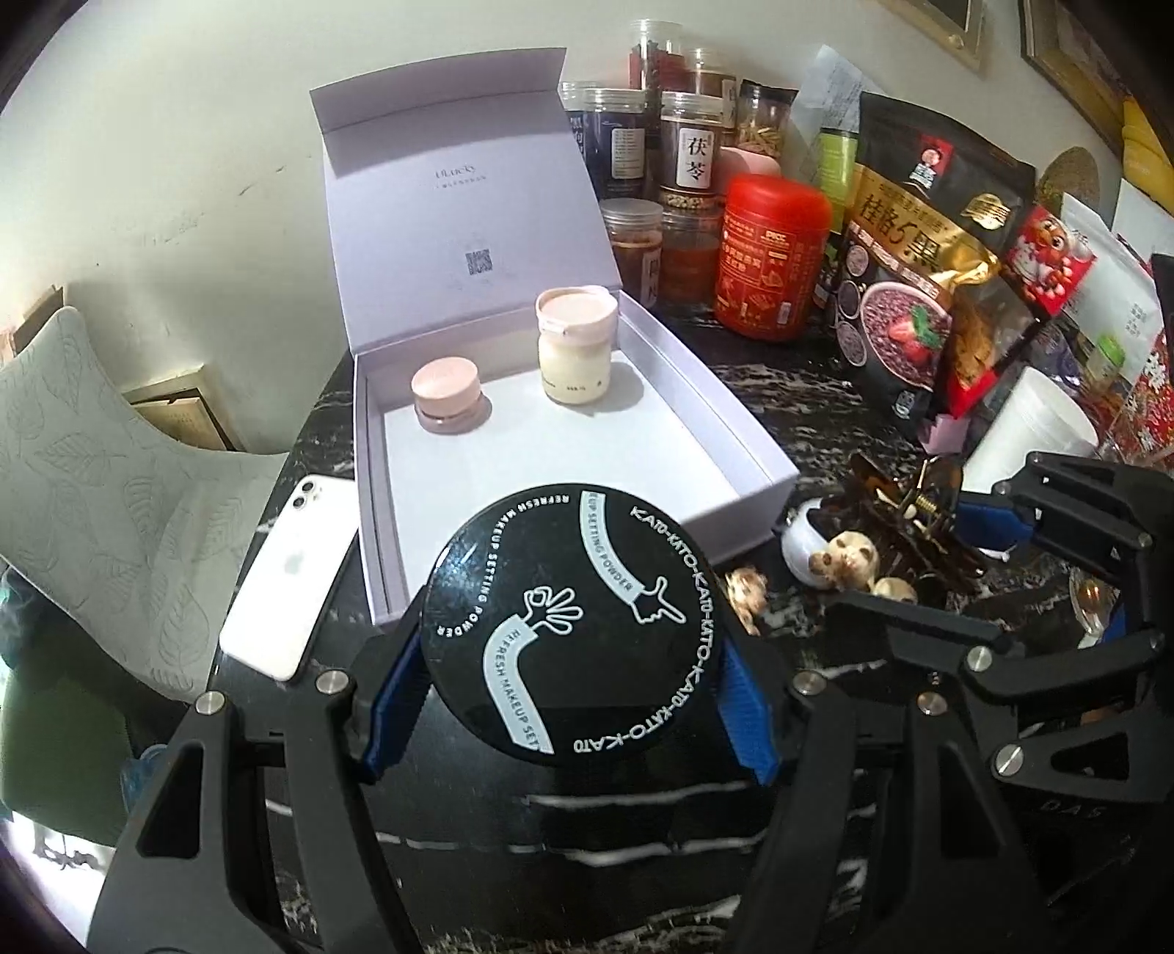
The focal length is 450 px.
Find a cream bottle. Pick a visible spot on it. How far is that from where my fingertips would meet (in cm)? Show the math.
Where the fingertips would meet: pixel (572, 587), depth ≈ 13.1 cm
Cream bottle: pixel (574, 347), depth ≈ 30.2 cm
Ahead = object depth - fingertip depth = 30.2 - 13.1 = 17.1 cm
Right of the fingertips ≈ 0.1 cm
Down from the fingertips ≈ -11.9 cm
Total distance = √(ahead² + right² + down²) = √(17.1² + 0.1² + (-11.9)²) = 20.8 cm
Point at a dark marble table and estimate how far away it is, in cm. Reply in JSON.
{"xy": [624, 823], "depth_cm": 16.0}
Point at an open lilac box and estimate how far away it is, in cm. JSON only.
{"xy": [742, 470], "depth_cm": 27.0}
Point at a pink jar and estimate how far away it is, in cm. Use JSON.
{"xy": [446, 393], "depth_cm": 30.4}
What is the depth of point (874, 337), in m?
0.313
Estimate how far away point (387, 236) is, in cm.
30.1
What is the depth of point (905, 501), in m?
0.102
